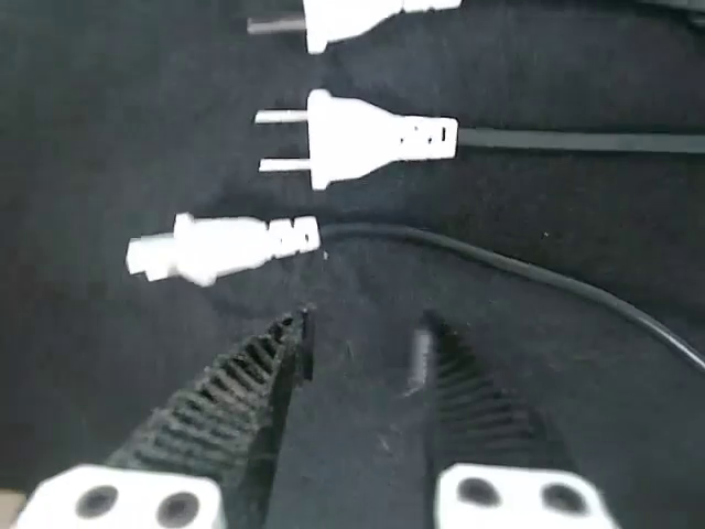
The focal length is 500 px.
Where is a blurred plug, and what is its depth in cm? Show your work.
Pixel: (226, 246)
Endpoints: (128, 247), (304, 252)
Apparent size = sqrt((304 - 128)^2 + (252 - 247)^2) = 176 px
True size ≈ 5.3 cm
Distance = focal length * true size / apparent size = 500 * 5.3 / 176 = 15.1 cm
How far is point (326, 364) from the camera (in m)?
0.16
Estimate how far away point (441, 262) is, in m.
0.15
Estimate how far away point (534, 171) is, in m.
0.14
